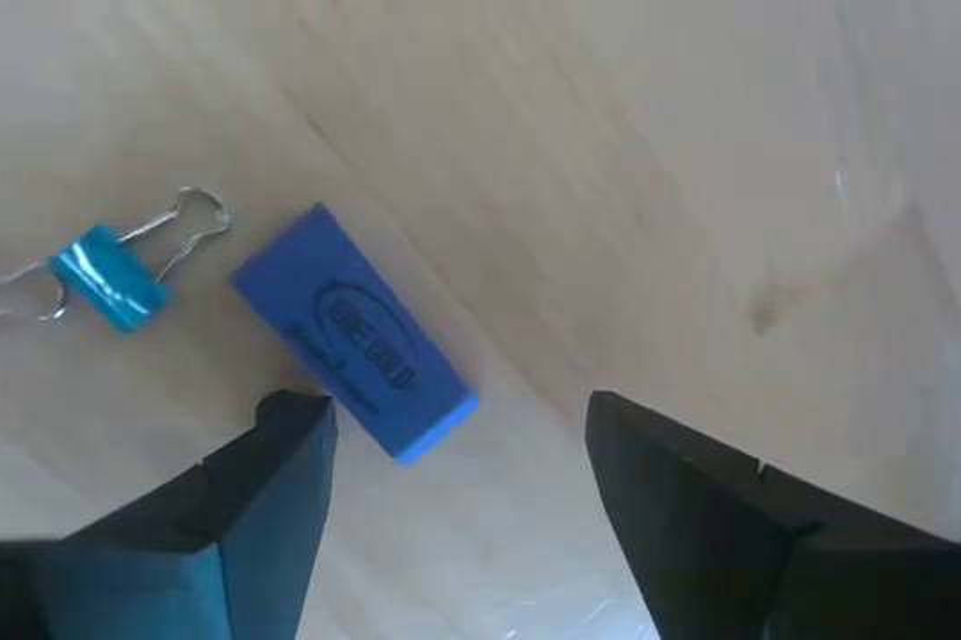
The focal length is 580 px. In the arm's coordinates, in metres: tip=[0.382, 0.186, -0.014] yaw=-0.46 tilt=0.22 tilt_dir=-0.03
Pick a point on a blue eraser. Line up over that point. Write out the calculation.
Blue eraser: at (356, 356)
Spot straight below the gripper: (479, 419)
Offset right in the image ≈ -0.023 m
Offset up in the image ≈ 0.018 m
Image right, in the arm's axes = (cos(yaw), sin(yaw)) = (cos(-0.46), sin(-0.46)) = (0.896, -0.444)
Image up, in the arm's axes = (-sin(yaw), cos(yaw)) = (0.444, 0.896)
Move = offset right × image right + offset up × image up = -0.023 × (0.896, -0.444) + 0.018 × (0.444, 0.896) = (-0.013, 0.026) m
New position = tip + move = (0.382, 0.186) + (-0.013, 0.026) = (0.369, 0.212) m
Distance to move = √((-0.013)² + 0.026²) = 0.029 m
Already lined up (within 0.02 m)? 0.029 ≥ 0.02, so no
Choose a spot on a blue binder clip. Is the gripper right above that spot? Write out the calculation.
Blue binder clip: at (120, 280)
Spot straight below the gripper: (479, 419)
Offset right in the image ≈ -0.056 m
Offset up in the image ≈ 0.032 m
Image right, in the arm's axes = (cos(yaw), sin(yaw)) = (cos(-0.46), sin(-0.46)) = (0.896, -0.444)
Image up, in the arm's axes = (-sin(yaw), cos(yaw)) = (0.444, 0.896)
Move = offset right × image right + offset up × image up = -0.056 × (0.896, -0.444) + 0.032 × (0.444, 0.896) = (-0.036, 0.054) m
New position = tip + move = (0.382, 0.186) + (-0.036, 0.054) = (0.346, 0.240) m
Distance to move = √((-0.036)² + 0.054²) = 0.065 m
Lined up (within 0.02 m)? 0.065 ≥ 0.02, so no
